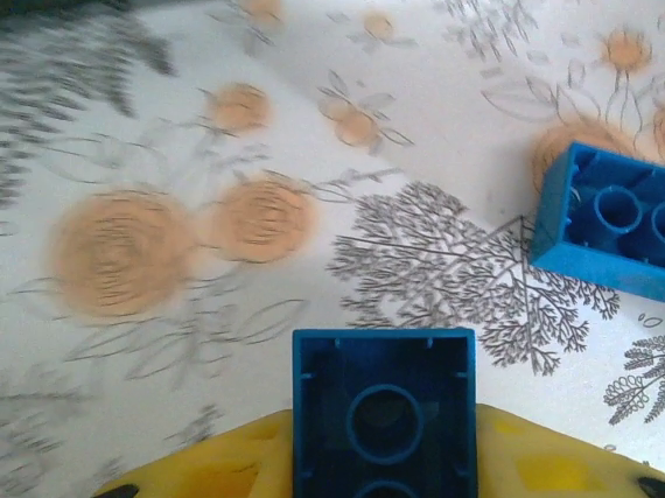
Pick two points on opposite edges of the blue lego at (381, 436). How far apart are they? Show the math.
True size ≈ 3.0 cm
Edges: (294, 436), (475, 436)
Size in the image = 475 - 294 = 181 px
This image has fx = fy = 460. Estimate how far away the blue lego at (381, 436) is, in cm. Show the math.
Distance from the camera = focal length * true size / size in the image = 460 * 3.0 / 181 = 7.6 cm
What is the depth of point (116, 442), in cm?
11.6
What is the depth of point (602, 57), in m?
0.162
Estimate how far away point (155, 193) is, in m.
0.136
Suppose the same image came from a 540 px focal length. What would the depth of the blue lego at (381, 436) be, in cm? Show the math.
Distance from the camera = focal length * true size / size in the image = 540 * 3.0 / 181 = 9.0 cm
